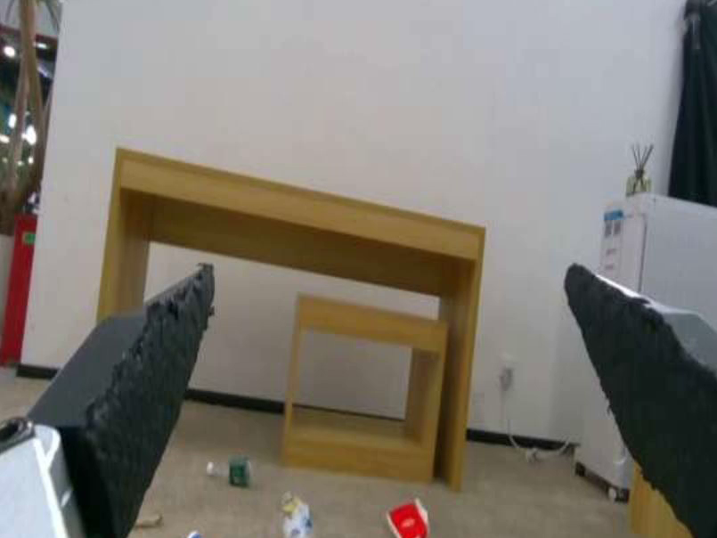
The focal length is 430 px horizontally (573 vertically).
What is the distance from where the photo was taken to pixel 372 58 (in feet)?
7.110

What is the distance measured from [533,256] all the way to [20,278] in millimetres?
2578

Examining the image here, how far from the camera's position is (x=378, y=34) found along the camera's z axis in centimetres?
217.2

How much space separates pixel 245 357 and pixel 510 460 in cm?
133.0

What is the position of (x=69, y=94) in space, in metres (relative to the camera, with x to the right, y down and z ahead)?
(-1.327, -0.598, 1.955)

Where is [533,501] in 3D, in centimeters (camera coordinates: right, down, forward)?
(66.6, 66.5, 161.0)

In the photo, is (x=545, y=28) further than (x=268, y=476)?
Yes

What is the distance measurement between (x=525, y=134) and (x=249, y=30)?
1.472 meters

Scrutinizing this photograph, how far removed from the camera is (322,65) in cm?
212.8

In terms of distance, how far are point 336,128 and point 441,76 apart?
1.931ft

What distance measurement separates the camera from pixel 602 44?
238.0cm

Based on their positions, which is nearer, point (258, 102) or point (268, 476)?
point (268, 476)

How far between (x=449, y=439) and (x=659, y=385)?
1628 mm

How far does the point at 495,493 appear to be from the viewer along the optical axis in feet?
5.307

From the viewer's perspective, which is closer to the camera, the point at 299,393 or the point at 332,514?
the point at 332,514

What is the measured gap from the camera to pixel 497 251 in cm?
227.2

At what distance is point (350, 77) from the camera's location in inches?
84.61

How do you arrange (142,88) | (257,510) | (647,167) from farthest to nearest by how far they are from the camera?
(647,167), (142,88), (257,510)

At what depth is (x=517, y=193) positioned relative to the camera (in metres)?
2.291

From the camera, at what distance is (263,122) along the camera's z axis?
208.4 centimetres

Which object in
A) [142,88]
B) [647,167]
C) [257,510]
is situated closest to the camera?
[257,510]

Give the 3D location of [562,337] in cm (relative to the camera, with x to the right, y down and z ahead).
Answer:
(111.3, 28.0, 232.7)

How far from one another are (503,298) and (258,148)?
1.387 meters
